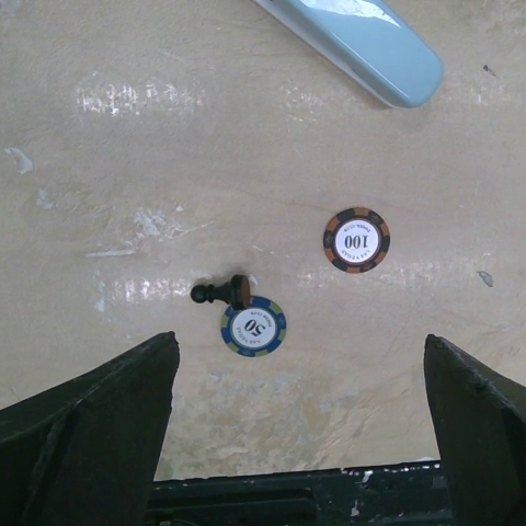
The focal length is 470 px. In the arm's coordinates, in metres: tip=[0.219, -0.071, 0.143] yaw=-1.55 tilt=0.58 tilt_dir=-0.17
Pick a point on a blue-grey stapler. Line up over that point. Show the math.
Blue-grey stapler: at (355, 32)
Spot straight below the gripper: (281, 246)
Error right in the picture: about 0.032 m
Error up in the picture: about 0.107 m
Picture right, in the arm's axes = (cos(yaw), sin(yaw)) = (cos(-1.55), sin(-1.55)) = (0.021, -1.000)
Picture up, in the arm's axes = (-sin(yaw), cos(yaw)) = (1.000, 0.021)
Move = error right * picture right + error up * picture up = 0.032 * (0.021, -1.000) + 0.107 * (1.000, 0.021) = (0.108, -0.030) m
Goal = tip + move = (0.219, -0.071) + (0.108, -0.030) = (0.327, -0.101) m
Distance to move = sqrt(0.108^2 + (-0.030)^2) = 0.112 m
Lined up before moving (within 0.02 m)? 0.112 >= 0.02, so no
